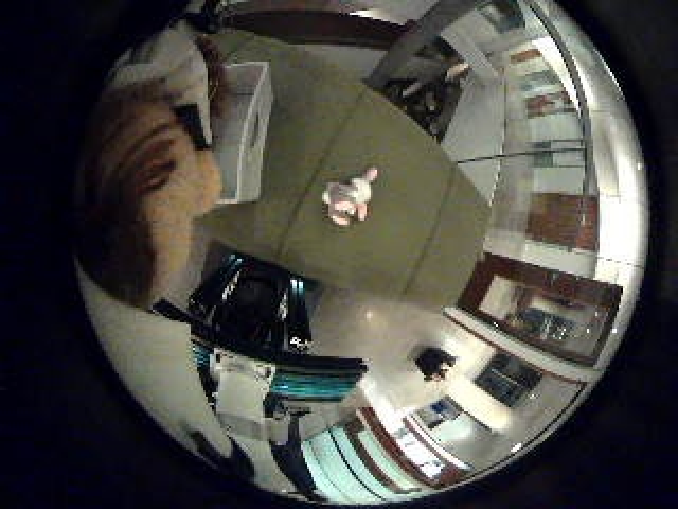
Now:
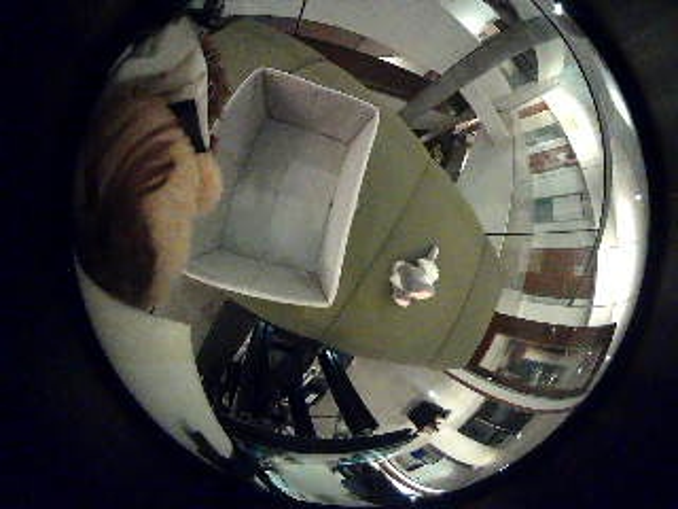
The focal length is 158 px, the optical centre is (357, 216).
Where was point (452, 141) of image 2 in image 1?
[445, 88]
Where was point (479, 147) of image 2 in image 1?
[470, 91]
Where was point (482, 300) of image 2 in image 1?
[456, 231]
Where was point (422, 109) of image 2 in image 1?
[405, 57]
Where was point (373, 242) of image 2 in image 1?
[306, 168]
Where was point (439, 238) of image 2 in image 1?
[383, 162]
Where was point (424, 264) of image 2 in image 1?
[357, 183]
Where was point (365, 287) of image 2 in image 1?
[305, 208]
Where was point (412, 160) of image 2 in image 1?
[342, 93]
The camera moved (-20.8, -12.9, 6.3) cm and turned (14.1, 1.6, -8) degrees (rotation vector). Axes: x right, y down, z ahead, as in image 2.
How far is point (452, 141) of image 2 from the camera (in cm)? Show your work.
In image 1: (445, 88)
Lens distortion: too large to triangulate
Estimated depth ≈ 503.2 cm
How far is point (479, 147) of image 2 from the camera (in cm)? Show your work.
In image 1: (470, 91)
Lens distortion: too large to triangulate
Estimated depth ≈ 397.2 cm
